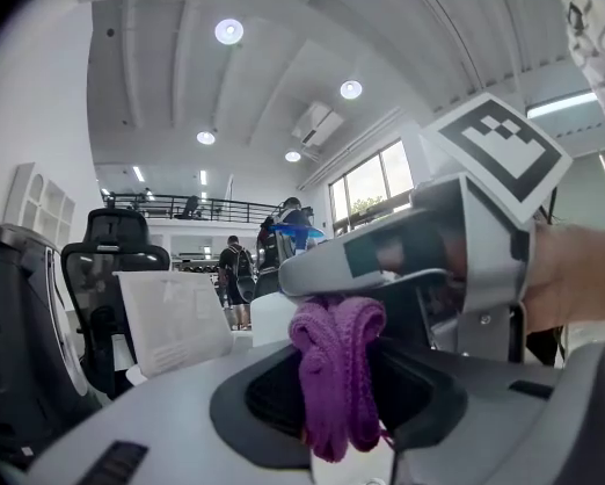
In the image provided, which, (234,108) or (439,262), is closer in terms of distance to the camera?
(439,262)

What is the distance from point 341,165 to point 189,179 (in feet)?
17.89

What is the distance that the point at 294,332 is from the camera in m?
0.06

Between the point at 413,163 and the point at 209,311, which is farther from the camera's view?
the point at 413,163

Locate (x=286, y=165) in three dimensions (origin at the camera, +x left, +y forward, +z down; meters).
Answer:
(0.672, 6.756, -3.068)

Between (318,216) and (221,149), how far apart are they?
4.26m

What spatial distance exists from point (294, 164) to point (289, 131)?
1.50m

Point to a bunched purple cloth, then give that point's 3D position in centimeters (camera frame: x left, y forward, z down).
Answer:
(337,373), at (-1.2, 5.4, 4.9)

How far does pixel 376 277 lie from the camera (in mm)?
94

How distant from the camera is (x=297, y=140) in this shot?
579.0cm

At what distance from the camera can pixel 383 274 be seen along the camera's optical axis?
9.4 cm

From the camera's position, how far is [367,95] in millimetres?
3729

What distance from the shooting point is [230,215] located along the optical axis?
5.98 m

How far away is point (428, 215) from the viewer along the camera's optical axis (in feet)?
0.28

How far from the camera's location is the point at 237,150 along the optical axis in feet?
19.32

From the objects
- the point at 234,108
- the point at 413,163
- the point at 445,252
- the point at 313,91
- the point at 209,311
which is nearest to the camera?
the point at 445,252

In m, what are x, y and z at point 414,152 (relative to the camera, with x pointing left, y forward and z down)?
(-2.630, 3.468, -2.249)

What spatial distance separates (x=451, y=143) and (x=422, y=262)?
0.07 meters
